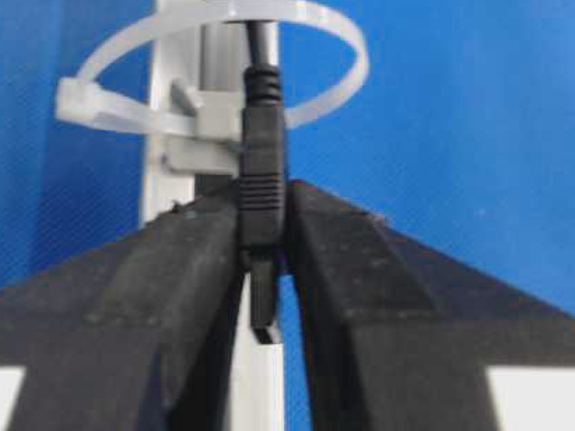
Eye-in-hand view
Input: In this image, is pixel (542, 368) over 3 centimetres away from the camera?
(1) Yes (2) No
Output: 1
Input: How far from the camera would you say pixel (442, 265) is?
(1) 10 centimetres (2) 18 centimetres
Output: 1
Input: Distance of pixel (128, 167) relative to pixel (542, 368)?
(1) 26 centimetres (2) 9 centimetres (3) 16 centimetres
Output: 3
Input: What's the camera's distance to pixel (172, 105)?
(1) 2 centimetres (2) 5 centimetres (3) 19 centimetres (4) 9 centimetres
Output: 3
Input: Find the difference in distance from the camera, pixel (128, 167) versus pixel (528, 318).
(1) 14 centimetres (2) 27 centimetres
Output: 1
